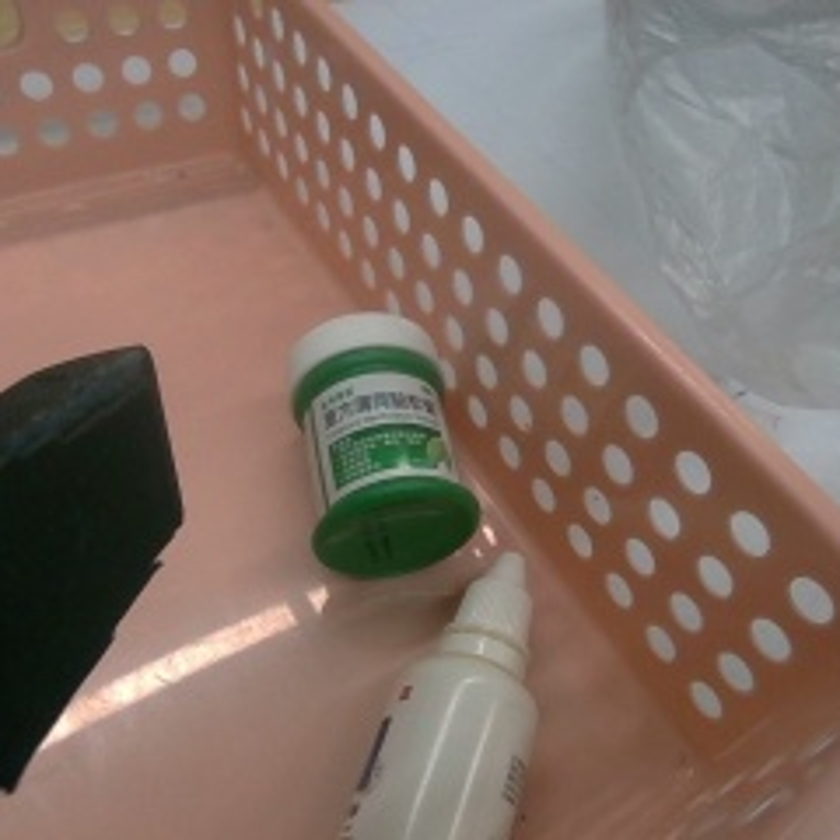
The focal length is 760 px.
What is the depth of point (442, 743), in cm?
14.2
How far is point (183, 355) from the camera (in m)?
0.224
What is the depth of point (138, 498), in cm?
7.4
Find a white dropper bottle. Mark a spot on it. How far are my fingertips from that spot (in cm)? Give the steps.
Where the fingertips would meet: pixel (549, 388), depth ≈ 10.8 cm
White dropper bottle: pixel (456, 736), depth ≈ 14.3 cm
Ahead = object depth − fingertip depth = 14.3 − 10.8 = 3.5 cm
Right of the fingertips ≈ -1.6 cm
Down from the fingertips ≈ 6.4 cm
Straight-line distance = √(ahead² + right² + down²) = √(3.5² + (-1.6)² + 6.4²) = 7.5 cm
